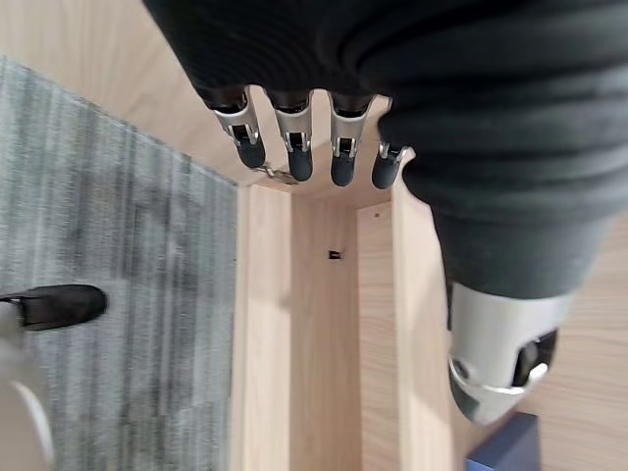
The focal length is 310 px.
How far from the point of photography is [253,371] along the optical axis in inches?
21.25

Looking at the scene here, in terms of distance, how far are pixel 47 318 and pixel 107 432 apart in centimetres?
18.9

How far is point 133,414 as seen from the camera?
1.540 feet

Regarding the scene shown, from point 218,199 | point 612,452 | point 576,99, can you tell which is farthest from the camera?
point 218,199

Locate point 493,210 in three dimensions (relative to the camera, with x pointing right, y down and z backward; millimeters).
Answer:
(29, -7, -51)

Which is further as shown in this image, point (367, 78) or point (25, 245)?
point (25, 245)

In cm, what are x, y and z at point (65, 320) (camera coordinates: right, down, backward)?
(-34.8, 9.4, -41.7)

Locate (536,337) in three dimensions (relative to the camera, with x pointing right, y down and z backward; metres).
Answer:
(0.045, 0.018, -0.064)

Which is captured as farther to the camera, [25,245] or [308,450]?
[308,450]

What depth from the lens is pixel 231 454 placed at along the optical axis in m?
0.545

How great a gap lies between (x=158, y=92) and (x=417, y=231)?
0.363 meters

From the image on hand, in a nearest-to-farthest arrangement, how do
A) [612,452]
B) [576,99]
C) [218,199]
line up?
[576,99] < [612,452] < [218,199]

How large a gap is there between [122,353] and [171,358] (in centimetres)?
7.2

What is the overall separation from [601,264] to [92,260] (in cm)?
72.2

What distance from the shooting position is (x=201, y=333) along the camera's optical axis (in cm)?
54.0

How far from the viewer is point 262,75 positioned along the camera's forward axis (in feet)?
0.247

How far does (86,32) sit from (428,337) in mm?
478

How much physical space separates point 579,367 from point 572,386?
2.9 centimetres

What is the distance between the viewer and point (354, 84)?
7.7 cm

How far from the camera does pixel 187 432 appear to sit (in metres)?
0.512

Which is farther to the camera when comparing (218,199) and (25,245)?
(218,199)

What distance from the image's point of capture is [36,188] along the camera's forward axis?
16.60 inches

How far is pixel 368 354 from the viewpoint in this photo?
0.667 meters
